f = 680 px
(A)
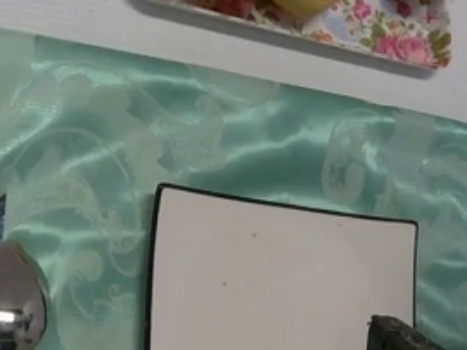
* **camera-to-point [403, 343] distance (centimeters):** 12.1
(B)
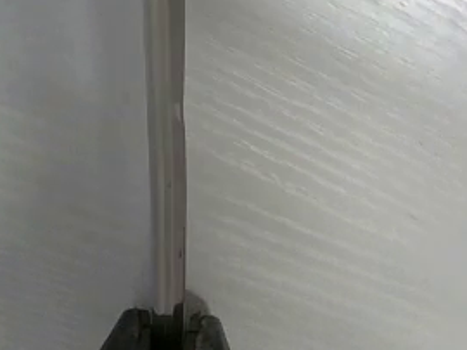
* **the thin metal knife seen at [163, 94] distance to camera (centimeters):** 12.9
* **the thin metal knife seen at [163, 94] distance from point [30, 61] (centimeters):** 2.5
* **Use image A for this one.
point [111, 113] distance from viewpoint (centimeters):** 42.4
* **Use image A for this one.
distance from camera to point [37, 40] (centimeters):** 41.0
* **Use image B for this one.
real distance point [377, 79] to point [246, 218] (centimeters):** 3.7
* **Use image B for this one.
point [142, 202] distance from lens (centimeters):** 13.7
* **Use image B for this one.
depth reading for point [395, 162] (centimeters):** 13.7
